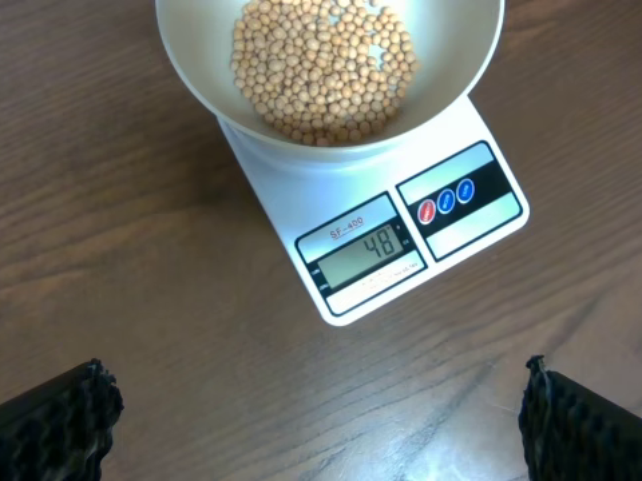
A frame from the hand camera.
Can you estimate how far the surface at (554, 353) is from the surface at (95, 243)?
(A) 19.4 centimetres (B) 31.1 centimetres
(B)
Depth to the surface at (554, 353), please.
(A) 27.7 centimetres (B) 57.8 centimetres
(A)
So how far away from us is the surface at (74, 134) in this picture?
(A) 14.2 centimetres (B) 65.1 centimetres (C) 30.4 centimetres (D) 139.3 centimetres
(C)
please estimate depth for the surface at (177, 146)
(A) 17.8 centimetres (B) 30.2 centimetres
(B)
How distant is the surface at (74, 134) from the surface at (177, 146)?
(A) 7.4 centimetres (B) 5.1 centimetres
(A)
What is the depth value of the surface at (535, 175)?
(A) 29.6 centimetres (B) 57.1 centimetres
(A)
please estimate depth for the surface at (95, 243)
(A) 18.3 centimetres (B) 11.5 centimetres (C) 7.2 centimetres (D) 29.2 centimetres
(D)
